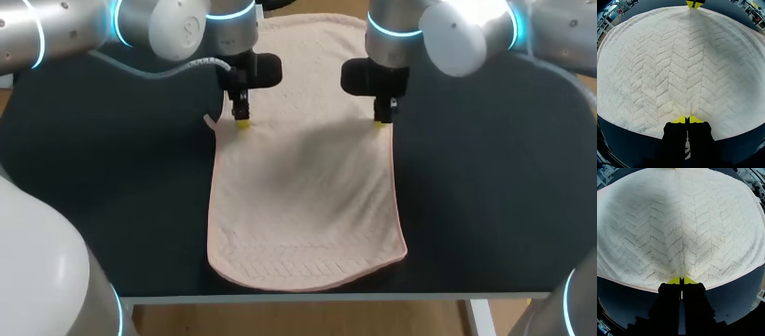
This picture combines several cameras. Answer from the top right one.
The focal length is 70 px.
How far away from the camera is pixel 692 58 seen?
115 millimetres

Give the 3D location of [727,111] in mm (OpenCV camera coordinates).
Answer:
(81, 48, 106)

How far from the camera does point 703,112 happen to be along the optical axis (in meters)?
0.11

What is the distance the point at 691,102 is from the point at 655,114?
62 mm

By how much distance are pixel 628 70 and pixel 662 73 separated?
0.07 metres

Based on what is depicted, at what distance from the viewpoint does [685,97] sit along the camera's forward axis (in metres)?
0.11

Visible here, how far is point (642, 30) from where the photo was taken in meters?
0.12

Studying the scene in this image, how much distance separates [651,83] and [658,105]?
0.04 m

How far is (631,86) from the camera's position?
11.4 centimetres

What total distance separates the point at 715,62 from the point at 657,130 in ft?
0.51

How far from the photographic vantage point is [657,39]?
0.12 meters

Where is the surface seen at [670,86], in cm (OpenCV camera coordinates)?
(-1.5, 0.4, 11.2)

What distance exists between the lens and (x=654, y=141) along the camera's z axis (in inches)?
4.10

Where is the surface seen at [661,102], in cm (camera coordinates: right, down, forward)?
(-3.1, 2.9, 11.0)

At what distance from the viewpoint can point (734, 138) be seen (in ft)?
0.32

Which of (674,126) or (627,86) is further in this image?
(627,86)

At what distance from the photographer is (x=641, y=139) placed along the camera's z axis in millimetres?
105

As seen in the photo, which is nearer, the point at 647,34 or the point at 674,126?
the point at 674,126

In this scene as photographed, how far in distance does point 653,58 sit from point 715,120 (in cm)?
15.0
